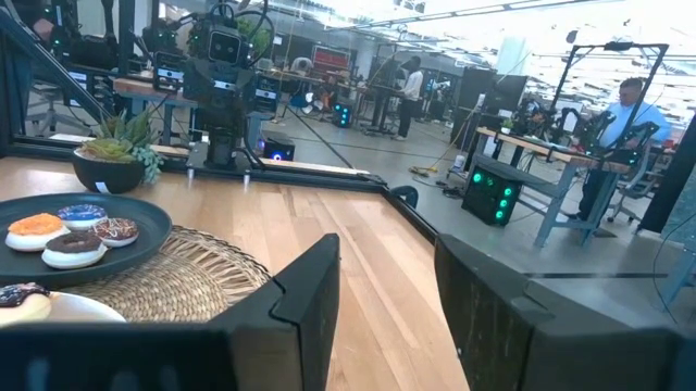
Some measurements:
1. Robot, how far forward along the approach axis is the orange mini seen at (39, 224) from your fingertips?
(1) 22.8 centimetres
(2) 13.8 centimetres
(1)
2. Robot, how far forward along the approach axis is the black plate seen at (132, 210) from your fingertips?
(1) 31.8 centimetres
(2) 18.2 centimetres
(1)
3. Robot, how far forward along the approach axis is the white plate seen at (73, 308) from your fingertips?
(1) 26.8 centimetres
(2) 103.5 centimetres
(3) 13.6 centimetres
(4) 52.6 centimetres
(3)
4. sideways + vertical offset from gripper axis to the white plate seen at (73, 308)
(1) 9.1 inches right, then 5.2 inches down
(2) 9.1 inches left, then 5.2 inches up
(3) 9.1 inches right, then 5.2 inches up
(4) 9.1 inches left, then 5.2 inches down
(4)
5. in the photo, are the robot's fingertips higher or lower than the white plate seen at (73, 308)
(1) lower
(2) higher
(2)
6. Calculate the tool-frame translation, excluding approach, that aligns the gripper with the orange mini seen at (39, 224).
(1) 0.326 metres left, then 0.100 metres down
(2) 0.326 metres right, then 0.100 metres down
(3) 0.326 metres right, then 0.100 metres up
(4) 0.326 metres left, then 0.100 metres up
(1)
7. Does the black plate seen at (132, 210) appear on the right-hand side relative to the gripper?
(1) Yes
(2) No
(2)
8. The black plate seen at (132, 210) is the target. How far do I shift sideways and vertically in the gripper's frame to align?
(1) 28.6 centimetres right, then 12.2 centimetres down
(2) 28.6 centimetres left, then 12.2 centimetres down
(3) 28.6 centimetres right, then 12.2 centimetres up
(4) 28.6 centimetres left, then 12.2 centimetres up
(2)
